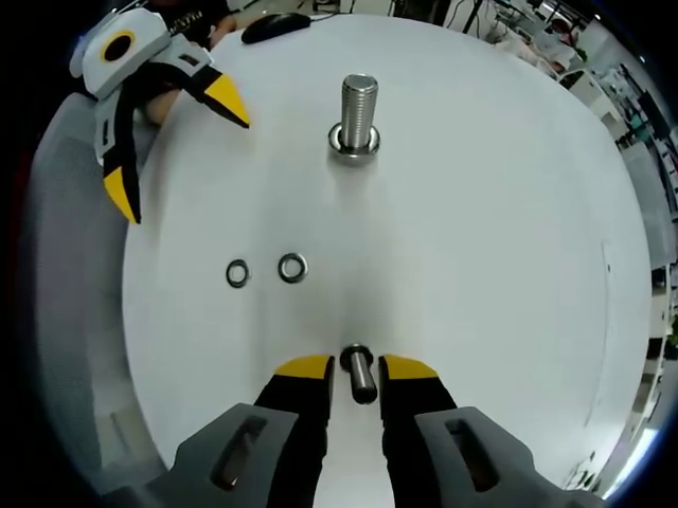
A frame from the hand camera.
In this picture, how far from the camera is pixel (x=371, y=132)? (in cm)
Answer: around 13.6 cm
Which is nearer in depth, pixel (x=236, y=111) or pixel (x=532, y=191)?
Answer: pixel (x=236, y=111)
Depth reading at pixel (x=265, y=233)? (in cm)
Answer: around 14.2 cm
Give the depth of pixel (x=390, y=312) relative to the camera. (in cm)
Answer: around 13.5 cm
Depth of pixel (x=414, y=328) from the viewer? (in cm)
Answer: around 13.3 cm
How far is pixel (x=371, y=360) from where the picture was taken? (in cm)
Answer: around 12.6 cm
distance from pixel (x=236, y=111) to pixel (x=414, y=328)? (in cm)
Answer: around 18.4 cm
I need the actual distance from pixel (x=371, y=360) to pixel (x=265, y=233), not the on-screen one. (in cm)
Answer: around 10.6 cm
